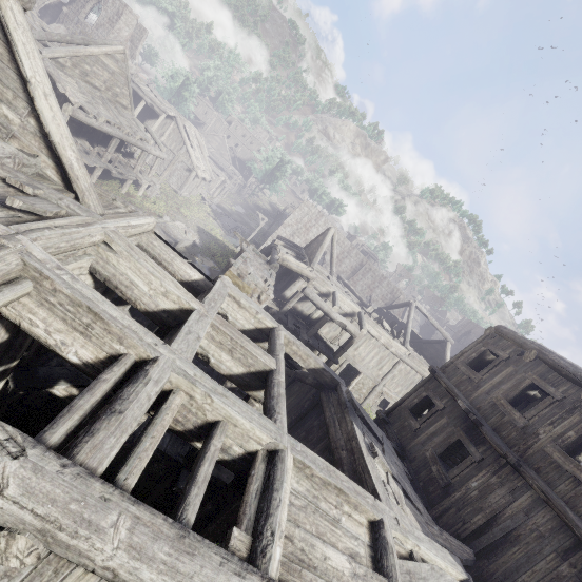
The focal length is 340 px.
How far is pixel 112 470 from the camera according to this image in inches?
356

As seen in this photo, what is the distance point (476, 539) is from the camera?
7.87m

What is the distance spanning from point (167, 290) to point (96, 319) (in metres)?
2.14

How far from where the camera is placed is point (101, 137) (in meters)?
24.7

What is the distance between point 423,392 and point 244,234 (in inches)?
1448

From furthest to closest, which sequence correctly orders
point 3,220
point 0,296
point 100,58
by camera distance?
point 100,58, point 3,220, point 0,296

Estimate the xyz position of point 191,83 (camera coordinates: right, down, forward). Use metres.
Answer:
(-18.16, -37.80, 63.72)

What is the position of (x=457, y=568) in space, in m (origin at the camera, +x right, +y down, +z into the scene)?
(2.96, 4.95, 5.76)

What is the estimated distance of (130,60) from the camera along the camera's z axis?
4175cm

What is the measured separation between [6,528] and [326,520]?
3.82m

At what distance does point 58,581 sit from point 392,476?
6.31m

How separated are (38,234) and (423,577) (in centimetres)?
755

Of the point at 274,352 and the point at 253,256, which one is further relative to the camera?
the point at 253,256

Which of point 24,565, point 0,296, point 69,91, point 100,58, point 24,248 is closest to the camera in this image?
point 24,565

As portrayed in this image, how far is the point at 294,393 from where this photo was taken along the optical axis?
38.4ft

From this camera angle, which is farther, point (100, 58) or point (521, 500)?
point (100, 58)

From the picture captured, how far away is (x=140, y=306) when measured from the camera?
6.48 metres

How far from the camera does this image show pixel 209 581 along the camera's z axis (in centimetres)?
285

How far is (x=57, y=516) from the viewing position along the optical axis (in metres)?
2.49

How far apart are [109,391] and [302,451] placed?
9.68 feet

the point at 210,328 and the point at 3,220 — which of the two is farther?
the point at 210,328

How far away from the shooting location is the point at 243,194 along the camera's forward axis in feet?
213

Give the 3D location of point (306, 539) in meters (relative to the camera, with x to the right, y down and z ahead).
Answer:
(0.20, 3.22, 4.25)
